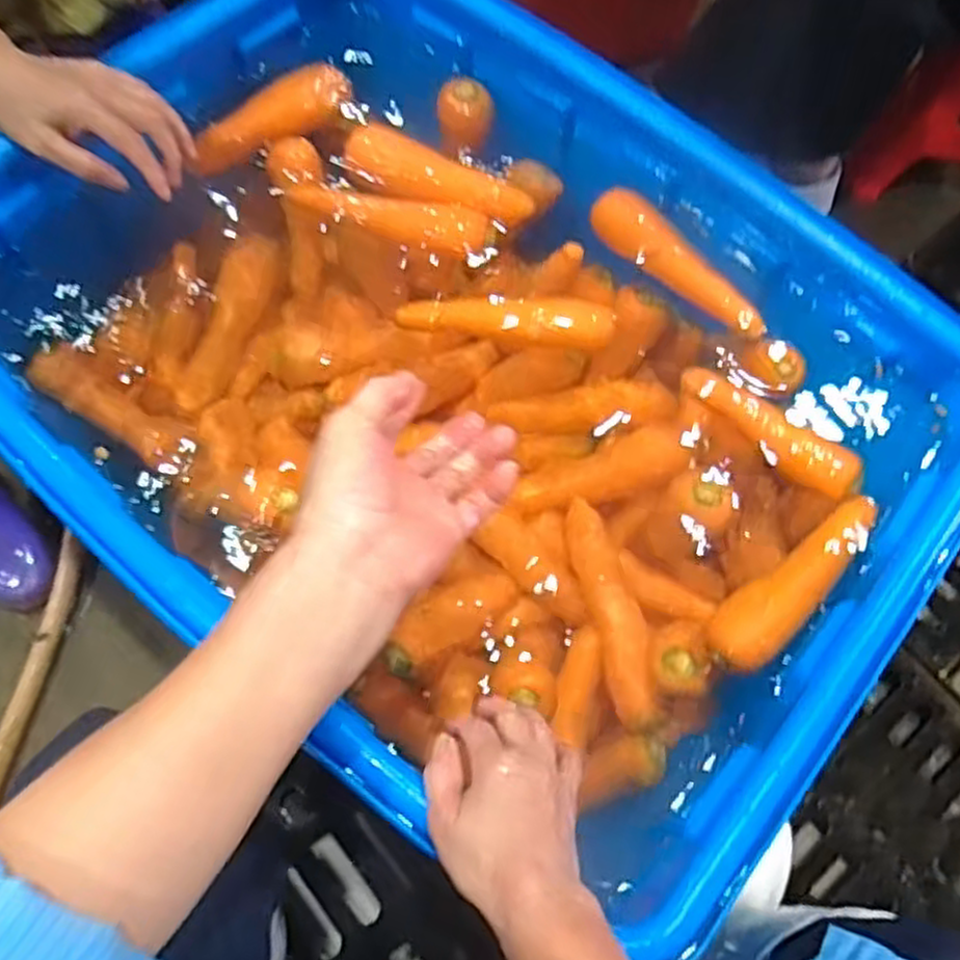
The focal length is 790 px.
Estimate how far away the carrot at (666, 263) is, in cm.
67.4
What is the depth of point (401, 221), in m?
0.656
